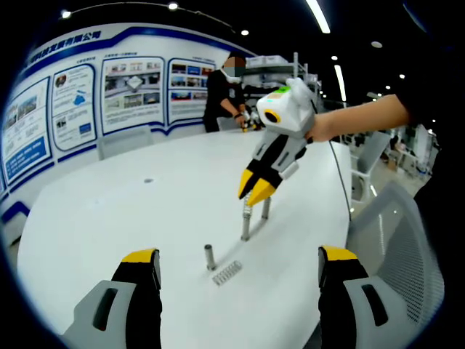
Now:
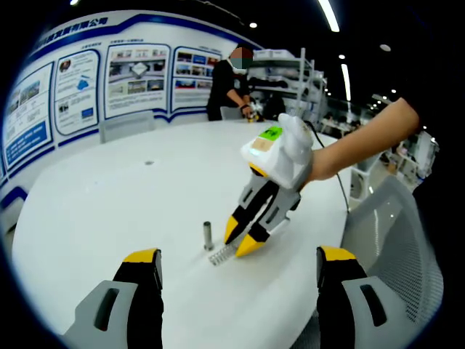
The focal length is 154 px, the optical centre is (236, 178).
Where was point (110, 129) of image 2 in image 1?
[109, 144]
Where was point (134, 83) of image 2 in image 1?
[130, 97]
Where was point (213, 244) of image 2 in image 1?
[216, 264]
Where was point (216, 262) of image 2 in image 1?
[219, 281]
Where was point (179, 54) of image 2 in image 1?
[173, 66]
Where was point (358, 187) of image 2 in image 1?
[359, 188]
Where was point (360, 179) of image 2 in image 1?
[361, 181]
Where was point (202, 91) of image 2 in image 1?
[198, 102]
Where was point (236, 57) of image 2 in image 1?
[229, 66]
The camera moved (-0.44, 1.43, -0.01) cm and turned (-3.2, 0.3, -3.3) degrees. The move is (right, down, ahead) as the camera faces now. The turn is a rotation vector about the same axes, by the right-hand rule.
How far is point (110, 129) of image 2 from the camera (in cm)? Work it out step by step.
In image 1: (109, 144)
Lens distortion: too large to triangulate
Depth by eye ≈ 73.4 cm
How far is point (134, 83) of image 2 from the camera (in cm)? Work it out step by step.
In image 1: (130, 97)
Lens distortion: too large to triangulate
Depth by eye ≈ 141.3 cm
